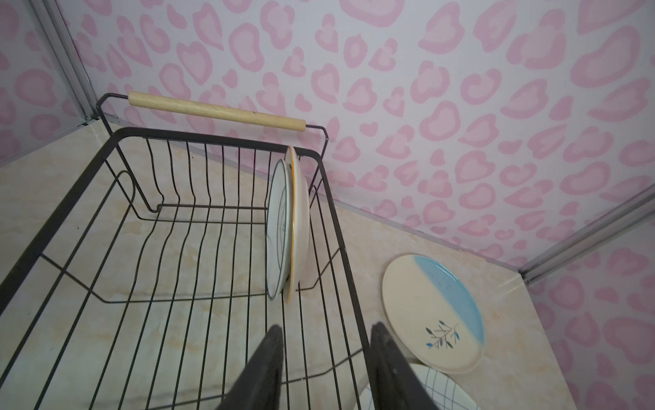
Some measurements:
Are my finger tips less than 20 centimetres off from the wooden handle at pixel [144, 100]? True or false?

false

Are my finger tips less than 20 centimetres off from the white plate at pixel [431, 308]? True or false?

false

Are my finger tips less than 19 centimetres off from the dish rack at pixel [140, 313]? True or false?

false

